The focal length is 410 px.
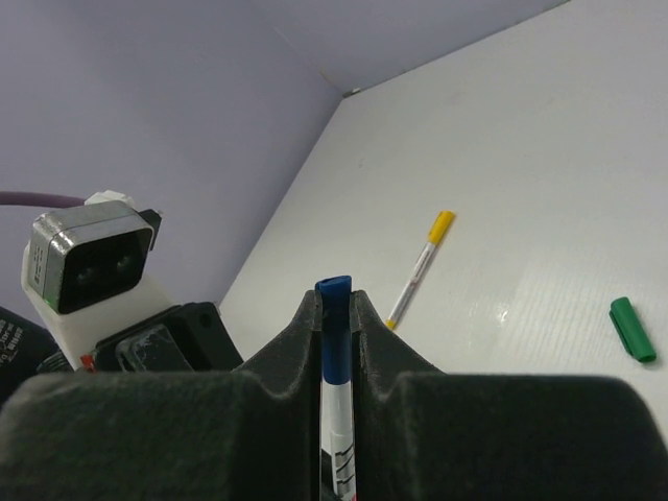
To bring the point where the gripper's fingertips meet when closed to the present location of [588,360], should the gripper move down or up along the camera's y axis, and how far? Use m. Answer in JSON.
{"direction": "down", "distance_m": 0.053}

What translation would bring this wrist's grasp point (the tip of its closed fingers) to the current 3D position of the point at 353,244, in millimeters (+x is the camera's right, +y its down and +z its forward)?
(18, -31, 408)

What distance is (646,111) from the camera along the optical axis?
1.102 feet

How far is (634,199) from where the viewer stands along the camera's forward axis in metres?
0.304

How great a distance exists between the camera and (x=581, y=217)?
32.7 centimetres

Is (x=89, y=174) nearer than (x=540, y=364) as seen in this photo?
No

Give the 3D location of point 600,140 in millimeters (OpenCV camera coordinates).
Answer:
(227, -101, 354)

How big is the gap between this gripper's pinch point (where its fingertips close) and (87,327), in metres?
0.118

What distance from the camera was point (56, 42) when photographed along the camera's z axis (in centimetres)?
64.7

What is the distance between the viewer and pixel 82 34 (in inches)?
26.18

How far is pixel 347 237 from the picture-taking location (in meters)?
0.580

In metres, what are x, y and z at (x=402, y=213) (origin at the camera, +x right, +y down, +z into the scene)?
(0.077, -0.053, 0.512)

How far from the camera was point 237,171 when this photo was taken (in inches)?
32.49

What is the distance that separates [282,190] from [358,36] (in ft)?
1.106

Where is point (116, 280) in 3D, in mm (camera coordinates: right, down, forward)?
(-105, 11, 190)

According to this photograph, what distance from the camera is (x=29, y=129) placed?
637mm

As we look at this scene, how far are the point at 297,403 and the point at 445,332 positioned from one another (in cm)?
34.0

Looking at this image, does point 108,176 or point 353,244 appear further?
point 108,176

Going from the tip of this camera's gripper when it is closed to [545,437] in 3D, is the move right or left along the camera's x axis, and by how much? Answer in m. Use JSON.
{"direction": "right", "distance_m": 0.017}

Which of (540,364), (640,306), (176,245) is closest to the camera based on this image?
(640,306)

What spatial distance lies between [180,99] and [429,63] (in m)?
0.455

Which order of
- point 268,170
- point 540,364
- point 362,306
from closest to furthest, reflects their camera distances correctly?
point 362,306 < point 540,364 < point 268,170

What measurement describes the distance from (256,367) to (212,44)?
851mm

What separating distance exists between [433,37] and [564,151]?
415mm

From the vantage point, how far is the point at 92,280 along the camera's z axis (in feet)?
0.584

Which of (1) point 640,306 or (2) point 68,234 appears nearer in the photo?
(2) point 68,234

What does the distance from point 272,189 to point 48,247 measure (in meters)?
0.723
